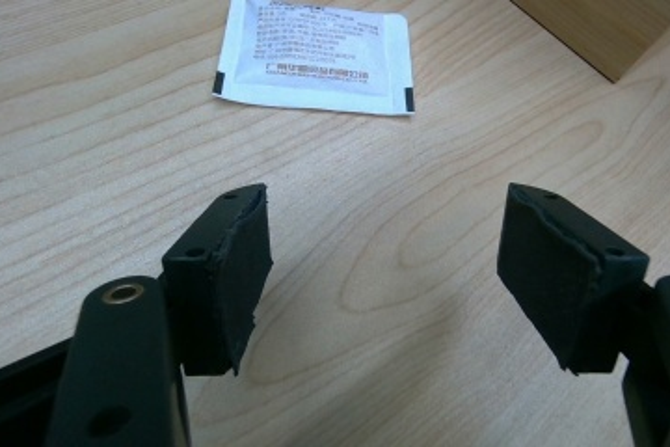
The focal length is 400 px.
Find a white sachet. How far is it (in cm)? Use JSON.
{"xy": [308, 56], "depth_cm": 14.2}
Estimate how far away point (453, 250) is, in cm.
12.2
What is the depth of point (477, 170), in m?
0.137
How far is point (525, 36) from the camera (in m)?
0.173
